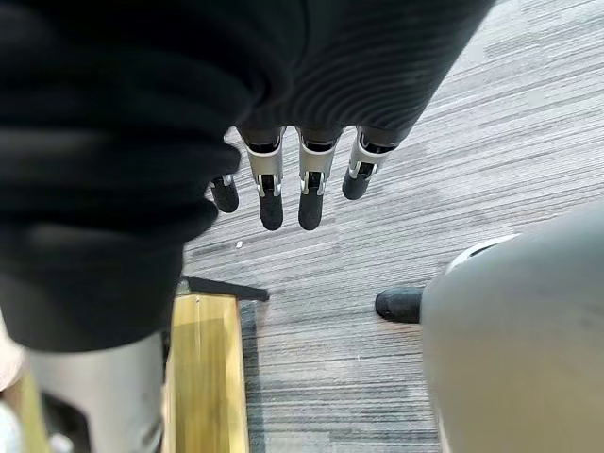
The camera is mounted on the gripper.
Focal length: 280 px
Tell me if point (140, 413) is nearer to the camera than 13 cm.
yes
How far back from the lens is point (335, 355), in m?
0.546 m
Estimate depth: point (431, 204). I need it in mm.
537 mm
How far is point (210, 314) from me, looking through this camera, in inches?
21.7 in
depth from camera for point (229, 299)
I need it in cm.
54.9 cm
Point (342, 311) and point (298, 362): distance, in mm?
135 mm
